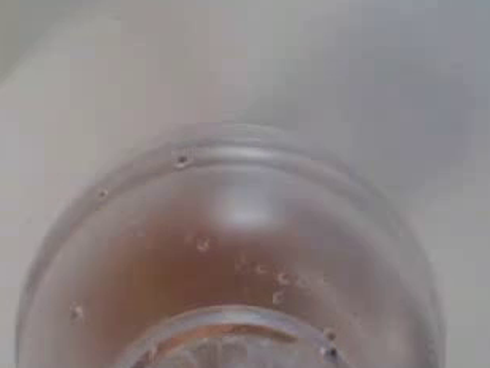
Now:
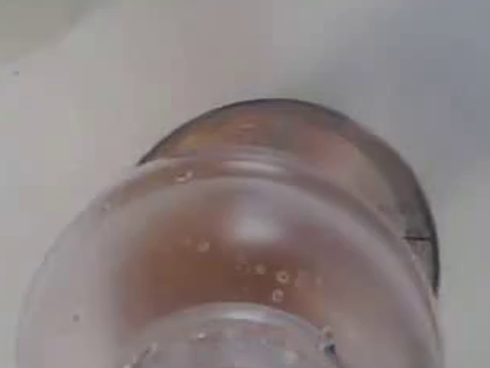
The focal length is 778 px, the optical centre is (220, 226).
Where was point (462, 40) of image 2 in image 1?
[414, 60]
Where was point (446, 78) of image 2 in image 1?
[400, 100]
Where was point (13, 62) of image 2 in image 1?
out of view
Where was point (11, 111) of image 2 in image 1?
out of view
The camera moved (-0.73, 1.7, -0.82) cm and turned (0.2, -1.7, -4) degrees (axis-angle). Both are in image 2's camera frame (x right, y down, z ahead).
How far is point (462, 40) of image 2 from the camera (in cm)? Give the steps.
Same point in image 1: (414, 60)
Lens distortion: small
Without the rotation = (414, 60) rotated by (-0.2, 1.7, 4) degrees = (450, 76)
Disparity in y = 76 - 40 = 36 px
Pixels from centre = 76 - 226 = -150 px
Depth = (focal length * move down - pixels from centre * move ahead) / disparity = (778 * 1.7 - (-150) * (-0.82)) / 36 = (1322.6 - 123) / 36 = 1199.6 / 36 = 33.3 cm
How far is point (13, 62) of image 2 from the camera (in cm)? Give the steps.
Same point in image 1: out of view, so can't triangulate
Depth ~ 32.9 cm
